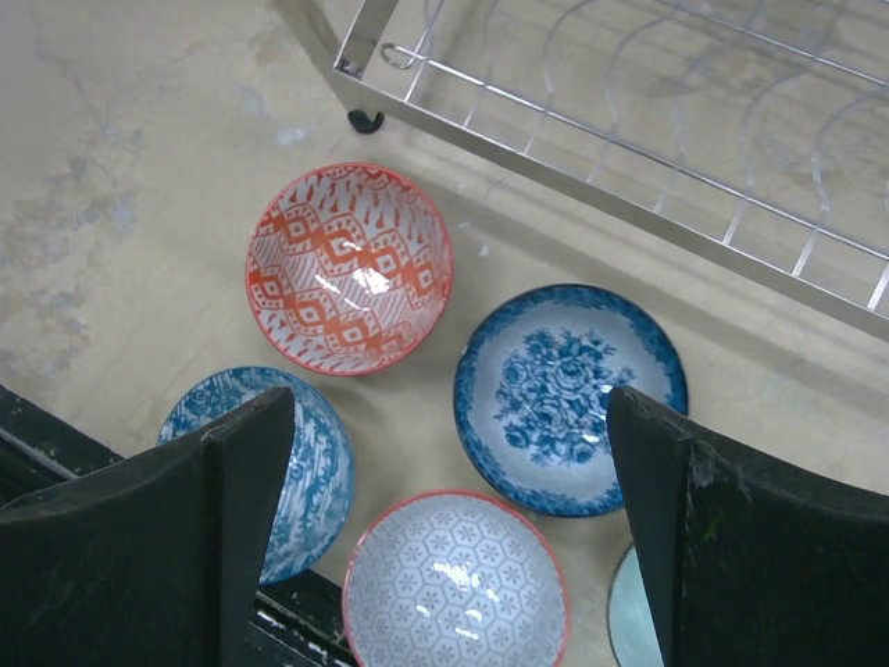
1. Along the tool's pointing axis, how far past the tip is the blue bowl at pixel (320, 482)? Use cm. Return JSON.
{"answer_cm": 6.1}
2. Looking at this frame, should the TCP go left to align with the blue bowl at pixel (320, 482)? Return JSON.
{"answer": true}
